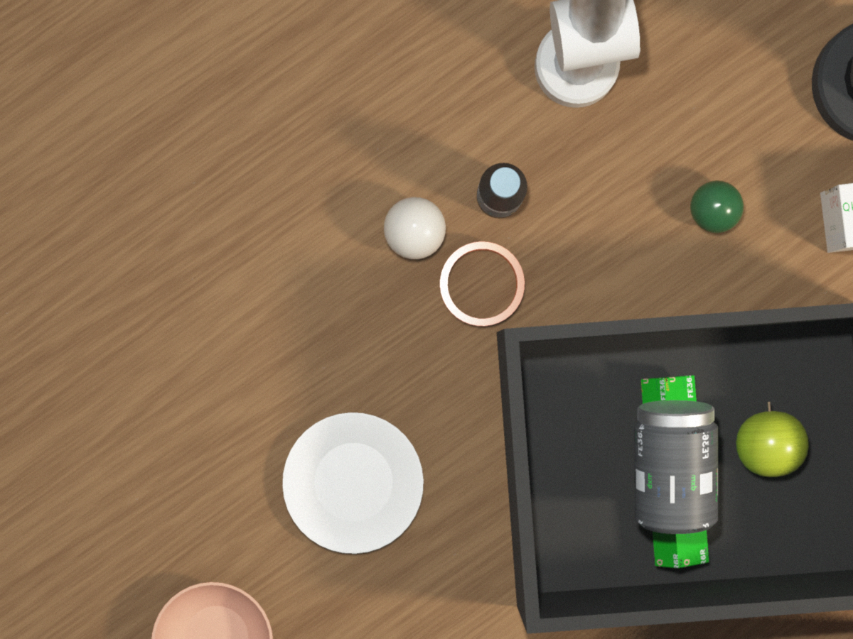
In this image, the depth of the bottle at x=501, y=190 is roughly 1.57 metres.
In this image, the depth of point x=517, y=436 is roughly 1.53 metres.
In this image, the depth of the ball at x=716, y=206 is roughly 1.65 metres.
In this image, the depth of the plate at x=352, y=483 is roughly 1.69 metres.
In this image, the depth of point x=519, y=148 is roughly 1.70 metres.
In this image, the depth of point x=96, y=20 is roughly 1.71 metres.
